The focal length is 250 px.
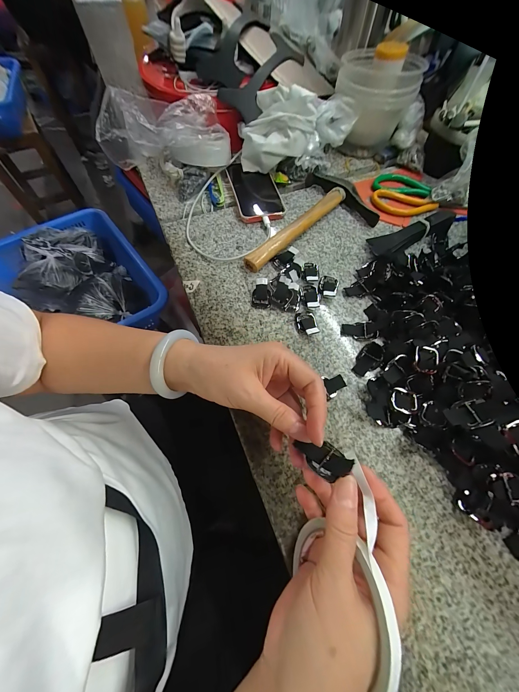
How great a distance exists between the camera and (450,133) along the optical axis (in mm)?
406

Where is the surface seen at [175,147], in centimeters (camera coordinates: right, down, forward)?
(-12.6, -29.8, 37.4)

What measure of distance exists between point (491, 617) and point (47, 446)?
1.238ft

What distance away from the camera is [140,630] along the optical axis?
0.628 feet

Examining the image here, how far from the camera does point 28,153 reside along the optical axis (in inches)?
54.05

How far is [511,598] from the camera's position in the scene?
0.206 metres

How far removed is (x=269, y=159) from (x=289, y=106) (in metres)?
0.072

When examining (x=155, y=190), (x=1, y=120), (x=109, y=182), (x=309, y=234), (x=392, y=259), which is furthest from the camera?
(x=109, y=182)

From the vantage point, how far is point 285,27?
0.473m

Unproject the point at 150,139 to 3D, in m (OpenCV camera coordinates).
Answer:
(-0.164, -0.310, 0.375)

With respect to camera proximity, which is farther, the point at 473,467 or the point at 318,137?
the point at 318,137

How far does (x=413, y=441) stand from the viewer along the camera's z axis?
258 millimetres

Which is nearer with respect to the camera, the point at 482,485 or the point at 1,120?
the point at 482,485

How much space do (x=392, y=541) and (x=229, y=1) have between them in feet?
2.720

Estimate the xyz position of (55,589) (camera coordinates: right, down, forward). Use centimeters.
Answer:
(-13.0, 15.6, 15.9)

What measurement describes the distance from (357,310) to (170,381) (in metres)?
0.248

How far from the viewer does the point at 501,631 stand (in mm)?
197

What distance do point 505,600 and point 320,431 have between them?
21.7 centimetres

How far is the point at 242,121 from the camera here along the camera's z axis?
0.422m

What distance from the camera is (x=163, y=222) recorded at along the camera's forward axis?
0.399 m

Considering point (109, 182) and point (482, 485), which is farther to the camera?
point (109, 182)

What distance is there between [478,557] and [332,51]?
0.812 metres

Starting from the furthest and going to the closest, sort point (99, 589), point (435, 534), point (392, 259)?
point (392, 259)
point (435, 534)
point (99, 589)
